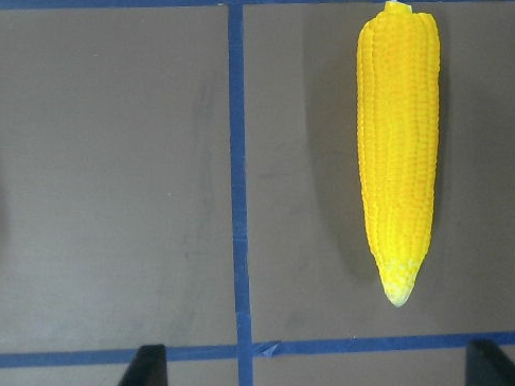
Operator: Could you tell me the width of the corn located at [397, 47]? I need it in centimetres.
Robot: 4.6 centimetres
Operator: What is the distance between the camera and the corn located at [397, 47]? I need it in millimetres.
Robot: 287 millimetres
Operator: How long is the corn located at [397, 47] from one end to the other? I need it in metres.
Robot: 0.187 metres
